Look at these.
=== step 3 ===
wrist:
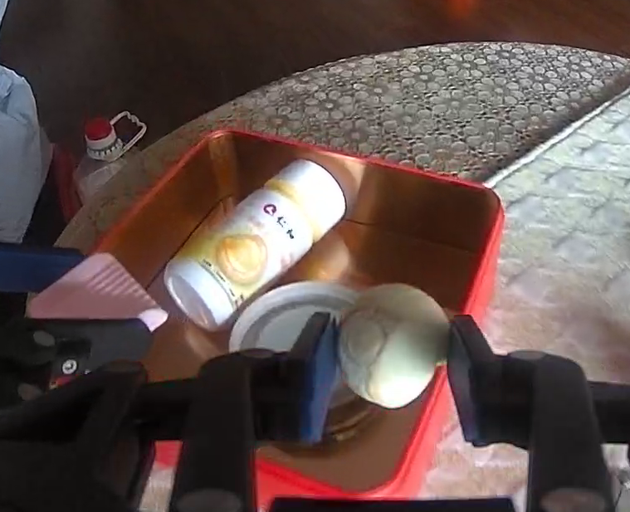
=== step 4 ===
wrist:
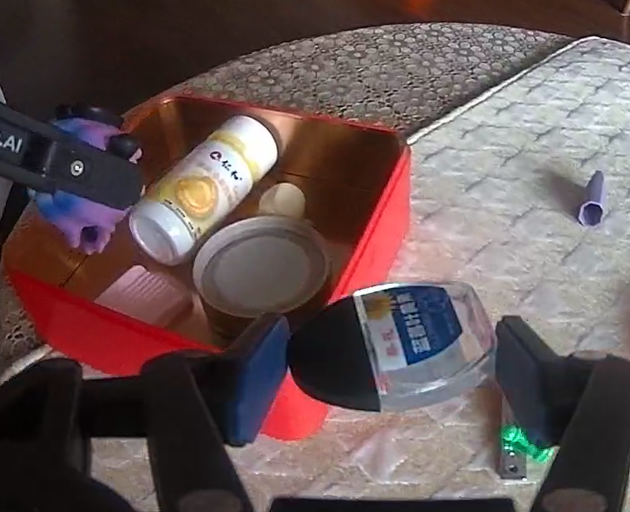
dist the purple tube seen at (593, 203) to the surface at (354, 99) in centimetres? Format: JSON {"result_cm": 22.9}
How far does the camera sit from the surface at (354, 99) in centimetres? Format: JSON {"result_cm": 51.5}
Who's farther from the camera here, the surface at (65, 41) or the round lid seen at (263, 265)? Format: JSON {"result": "surface at (65, 41)"}
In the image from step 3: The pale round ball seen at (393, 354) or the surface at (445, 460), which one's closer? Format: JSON {"result": "pale round ball seen at (393, 354)"}
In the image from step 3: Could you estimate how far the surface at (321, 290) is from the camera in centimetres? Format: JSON {"result_cm": 31.7}
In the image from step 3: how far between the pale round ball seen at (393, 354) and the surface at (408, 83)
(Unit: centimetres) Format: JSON {"result_cm": 42.3}
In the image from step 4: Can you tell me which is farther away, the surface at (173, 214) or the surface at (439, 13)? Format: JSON {"result": "surface at (439, 13)"}
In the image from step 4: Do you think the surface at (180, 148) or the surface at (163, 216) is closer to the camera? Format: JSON {"result": "surface at (163, 216)"}
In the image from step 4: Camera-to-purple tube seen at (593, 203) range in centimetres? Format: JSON {"result_cm": 37.2}
